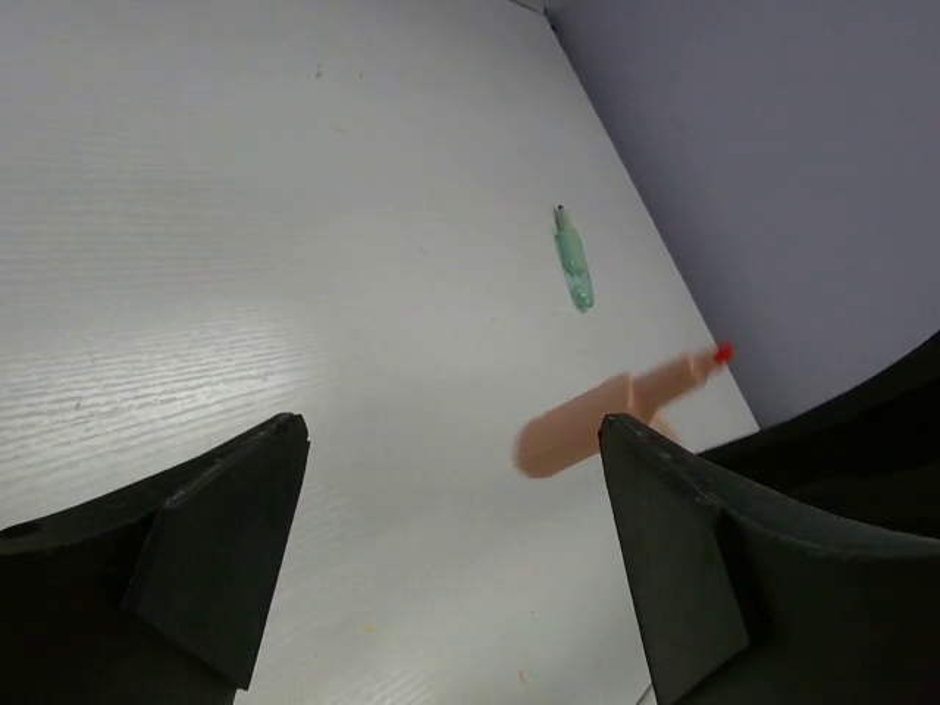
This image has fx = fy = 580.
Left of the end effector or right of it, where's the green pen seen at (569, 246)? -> right
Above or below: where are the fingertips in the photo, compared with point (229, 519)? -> above
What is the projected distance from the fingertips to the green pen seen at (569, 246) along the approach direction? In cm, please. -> 35.0 cm
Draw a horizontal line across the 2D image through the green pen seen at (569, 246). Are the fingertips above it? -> no
